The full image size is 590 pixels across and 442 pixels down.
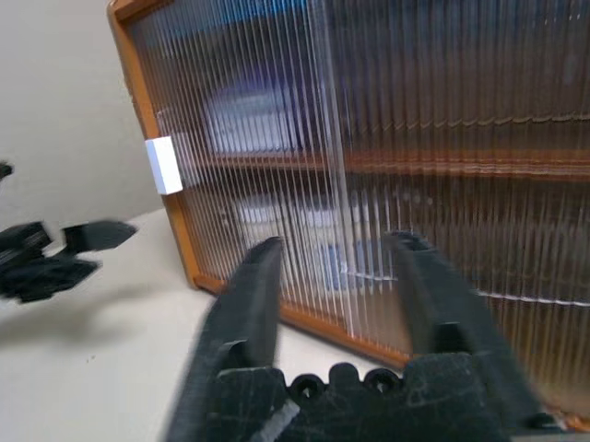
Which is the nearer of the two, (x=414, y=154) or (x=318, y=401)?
(x=318, y=401)

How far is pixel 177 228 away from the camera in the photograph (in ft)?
1.236

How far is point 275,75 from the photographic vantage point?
242 mm

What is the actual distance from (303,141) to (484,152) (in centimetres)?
11.4

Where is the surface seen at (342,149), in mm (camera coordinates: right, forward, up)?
(33, 235, 46)

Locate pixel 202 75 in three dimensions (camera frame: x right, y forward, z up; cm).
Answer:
(-7.2, 28.7, 11.5)

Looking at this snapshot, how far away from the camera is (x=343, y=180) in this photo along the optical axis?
0.243 m

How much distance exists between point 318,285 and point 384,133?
13.5cm

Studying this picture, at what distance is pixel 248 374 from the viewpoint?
0.067m

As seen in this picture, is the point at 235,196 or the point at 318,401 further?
the point at 235,196

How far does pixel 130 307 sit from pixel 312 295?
0.711 ft

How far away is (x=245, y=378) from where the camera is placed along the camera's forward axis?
0.218 ft

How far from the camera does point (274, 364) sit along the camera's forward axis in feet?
0.281

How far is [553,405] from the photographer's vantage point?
0.200 meters

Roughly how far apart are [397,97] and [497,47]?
5.3cm

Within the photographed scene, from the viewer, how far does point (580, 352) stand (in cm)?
19.1

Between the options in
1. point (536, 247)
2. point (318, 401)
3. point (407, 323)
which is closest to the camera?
point (318, 401)

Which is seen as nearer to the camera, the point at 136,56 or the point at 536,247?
the point at 536,247

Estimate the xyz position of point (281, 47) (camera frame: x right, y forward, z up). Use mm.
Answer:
(-7, 230, 110)

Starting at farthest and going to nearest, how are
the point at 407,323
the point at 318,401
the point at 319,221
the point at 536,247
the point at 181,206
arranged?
the point at 181,206
the point at 319,221
the point at 536,247
the point at 407,323
the point at 318,401

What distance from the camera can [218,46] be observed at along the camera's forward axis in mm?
264

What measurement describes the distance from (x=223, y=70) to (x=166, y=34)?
2.69 inches

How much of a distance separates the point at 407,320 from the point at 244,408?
0.049 m
